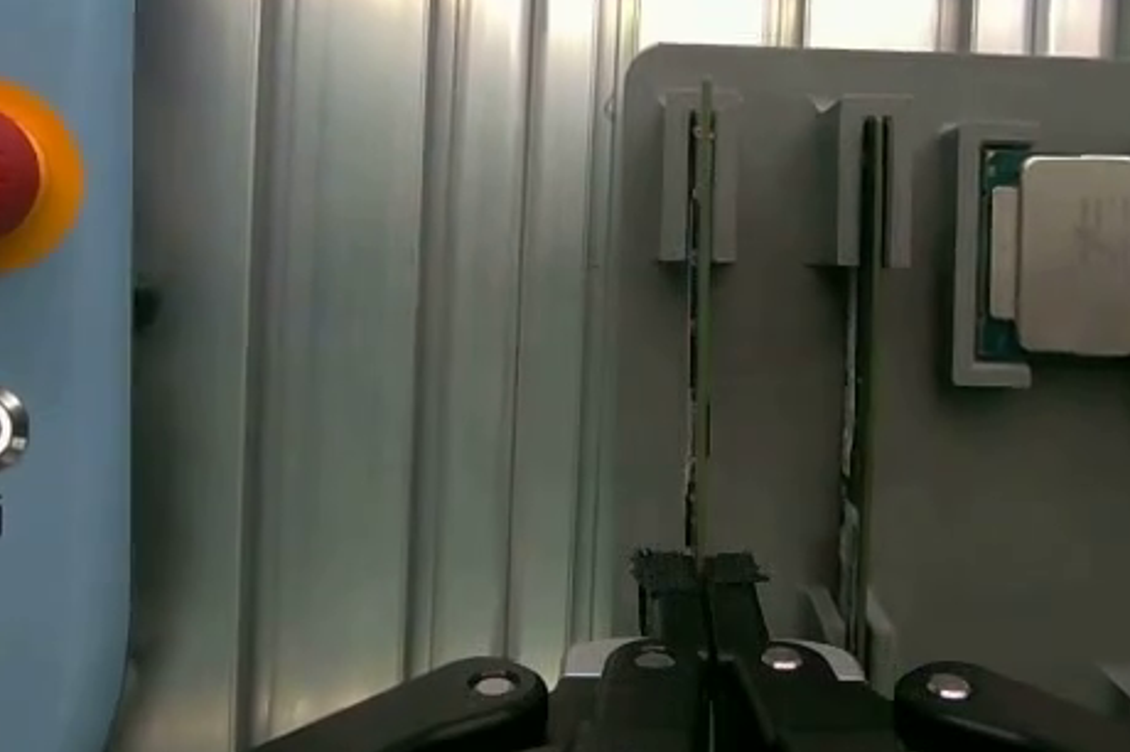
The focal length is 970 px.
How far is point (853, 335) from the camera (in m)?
0.212
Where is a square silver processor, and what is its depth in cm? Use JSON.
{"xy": [1104, 266], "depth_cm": 20.9}
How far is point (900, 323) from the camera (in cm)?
22.1
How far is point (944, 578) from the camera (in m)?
0.223
